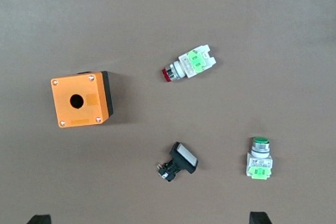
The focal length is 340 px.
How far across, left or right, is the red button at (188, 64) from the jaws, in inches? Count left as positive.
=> -1.3
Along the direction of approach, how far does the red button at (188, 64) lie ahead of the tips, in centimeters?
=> 36.2
